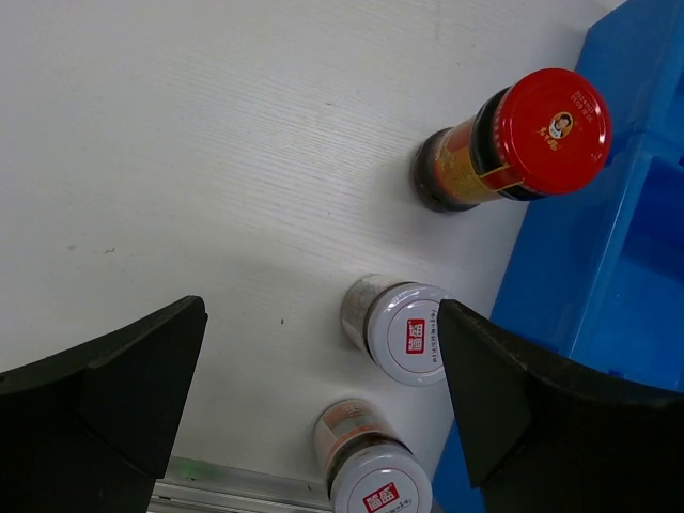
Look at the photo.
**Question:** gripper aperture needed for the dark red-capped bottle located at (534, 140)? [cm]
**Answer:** From the image, the width of the dark red-capped bottle located at (534, 140) is estimated at 6.0 centimeters.

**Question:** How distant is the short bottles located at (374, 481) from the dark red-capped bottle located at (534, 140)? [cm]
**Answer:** The dark red-capped bottle located at (534, 140) and the short bottles located at (374, 481) sit about 20.9 centimeters from each other.

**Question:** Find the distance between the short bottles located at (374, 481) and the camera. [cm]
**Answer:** Looking through the camera, the short bottles located at (374, 481) is about 24.4 centimeters away.

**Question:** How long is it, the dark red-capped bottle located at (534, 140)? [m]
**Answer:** Physically, the dark red-capped bottle located at (534, 140) is about 0.125 meters in length.

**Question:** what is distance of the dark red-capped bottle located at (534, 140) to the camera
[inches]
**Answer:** In camera coordinates, the dark red-capped bottle located at (534, 140) has a depth of 8.4 inches.

